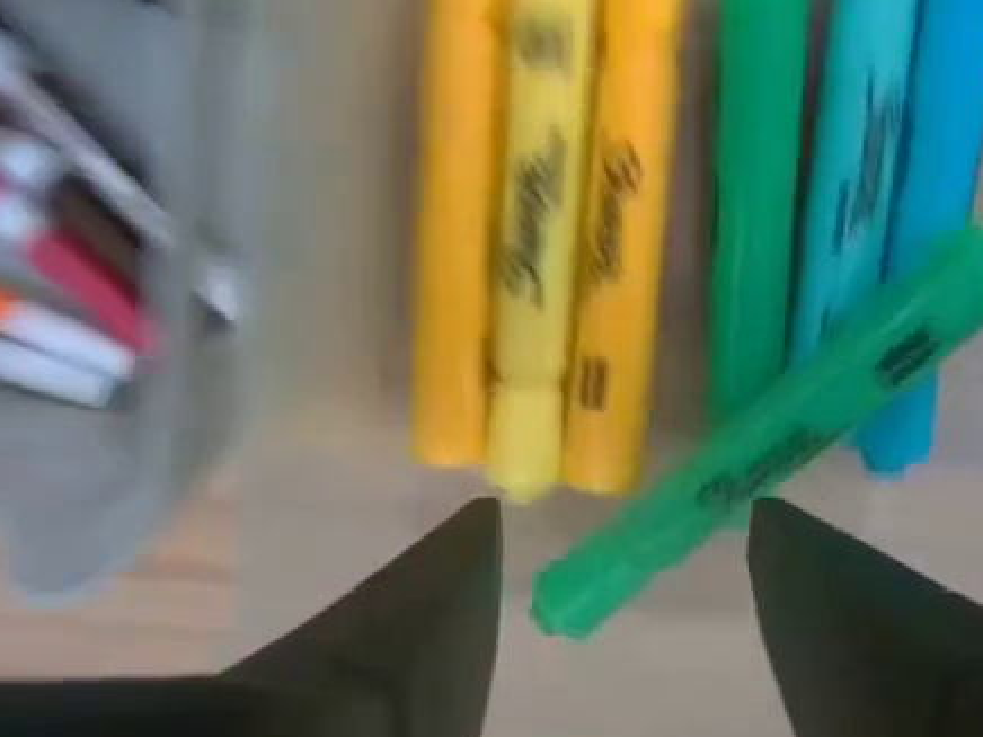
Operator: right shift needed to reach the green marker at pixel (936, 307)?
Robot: yes
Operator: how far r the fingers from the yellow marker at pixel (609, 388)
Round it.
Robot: 5 cm
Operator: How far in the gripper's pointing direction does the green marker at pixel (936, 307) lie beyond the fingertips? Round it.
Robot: 4 cm
